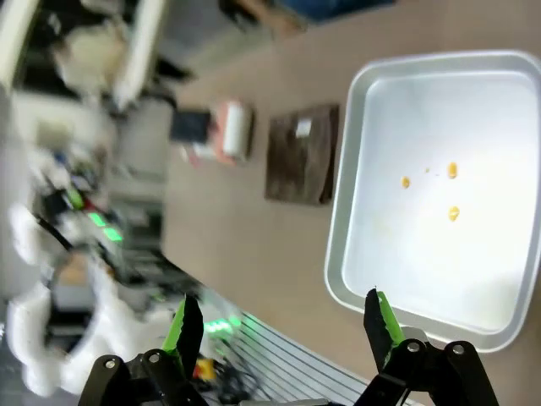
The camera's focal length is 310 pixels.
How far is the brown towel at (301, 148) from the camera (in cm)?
55.3
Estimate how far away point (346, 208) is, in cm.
45.0
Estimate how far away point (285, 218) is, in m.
0.569
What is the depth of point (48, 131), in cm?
423.9
